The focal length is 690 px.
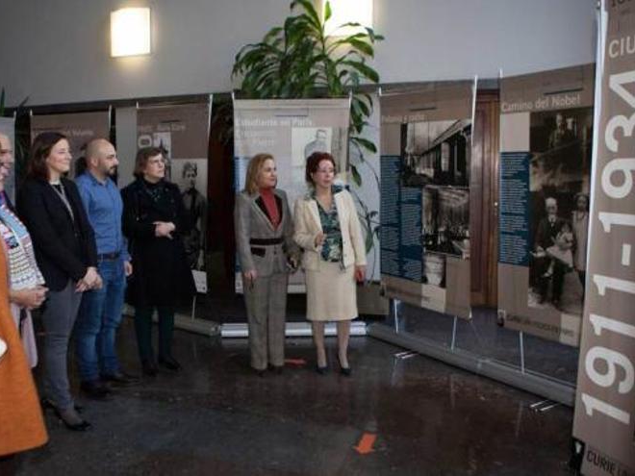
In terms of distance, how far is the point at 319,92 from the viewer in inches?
244

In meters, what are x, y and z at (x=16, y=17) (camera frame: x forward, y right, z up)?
(7.94, -3.52, 2.58)

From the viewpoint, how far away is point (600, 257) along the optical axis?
276 cm

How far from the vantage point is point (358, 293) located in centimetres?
624

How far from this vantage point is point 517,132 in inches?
165

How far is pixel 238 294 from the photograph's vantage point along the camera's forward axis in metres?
7.13

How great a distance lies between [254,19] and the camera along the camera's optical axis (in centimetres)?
660

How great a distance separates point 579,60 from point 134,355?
420 cm

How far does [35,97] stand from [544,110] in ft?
20.0

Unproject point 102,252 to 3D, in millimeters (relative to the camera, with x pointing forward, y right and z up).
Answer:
(4045, -1276, -86)

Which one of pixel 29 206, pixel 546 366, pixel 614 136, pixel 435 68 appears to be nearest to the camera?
pixel 614 136

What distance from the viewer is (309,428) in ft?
12.3

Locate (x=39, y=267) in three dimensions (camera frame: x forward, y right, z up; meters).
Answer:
(3.41, -1.39, -0.15)

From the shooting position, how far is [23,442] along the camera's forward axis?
1927 millimetres

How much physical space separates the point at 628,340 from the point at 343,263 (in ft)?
7.34

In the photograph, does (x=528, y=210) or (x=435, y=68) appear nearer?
(x=528, y=210)

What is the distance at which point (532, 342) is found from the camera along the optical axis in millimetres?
5729

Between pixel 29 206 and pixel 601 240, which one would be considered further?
pixel 29 206

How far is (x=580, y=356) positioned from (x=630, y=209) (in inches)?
25.4

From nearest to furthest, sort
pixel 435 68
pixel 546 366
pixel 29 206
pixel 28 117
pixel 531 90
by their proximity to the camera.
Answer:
pixel 29 206, pixel 531 90, pixel 546 366, pixel 435 68, pixel 28 117

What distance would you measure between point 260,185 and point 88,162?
1.16m

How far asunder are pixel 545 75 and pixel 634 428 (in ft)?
7.02

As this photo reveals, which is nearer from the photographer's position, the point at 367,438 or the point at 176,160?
the point at 367,438
